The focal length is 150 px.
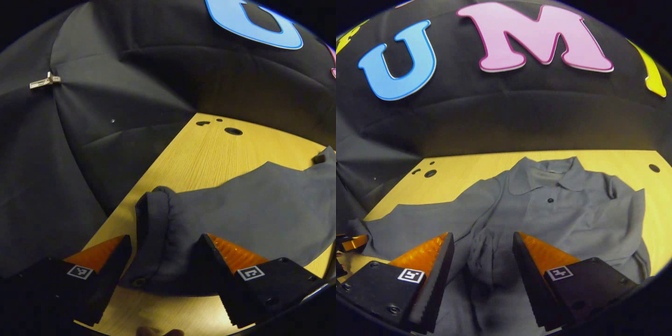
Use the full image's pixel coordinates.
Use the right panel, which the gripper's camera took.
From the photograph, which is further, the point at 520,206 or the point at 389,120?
the point at 389,120

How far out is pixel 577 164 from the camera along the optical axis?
444 millimetres

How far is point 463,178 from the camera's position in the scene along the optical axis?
0.495m

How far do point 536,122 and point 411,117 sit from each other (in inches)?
17.00

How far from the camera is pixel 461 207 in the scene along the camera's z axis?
0.345m

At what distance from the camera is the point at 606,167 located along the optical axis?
42.9 cm

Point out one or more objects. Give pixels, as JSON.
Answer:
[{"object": "wooden tabletop", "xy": [666, 200]}]

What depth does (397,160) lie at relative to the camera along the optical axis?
0.555 meters

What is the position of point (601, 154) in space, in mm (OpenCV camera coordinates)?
(383, -60, 491)

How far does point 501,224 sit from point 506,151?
35.7 centimetres

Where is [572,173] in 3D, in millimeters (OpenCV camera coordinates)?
(207, 18, 414)

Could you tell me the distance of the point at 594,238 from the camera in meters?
0.217

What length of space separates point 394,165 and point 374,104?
34.7cm

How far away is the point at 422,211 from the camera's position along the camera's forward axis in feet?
1.155

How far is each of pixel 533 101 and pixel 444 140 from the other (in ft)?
1.183

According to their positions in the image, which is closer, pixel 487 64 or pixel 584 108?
pixel 487 64

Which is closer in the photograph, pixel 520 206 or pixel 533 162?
pixel 520 206

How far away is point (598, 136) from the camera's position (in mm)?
472
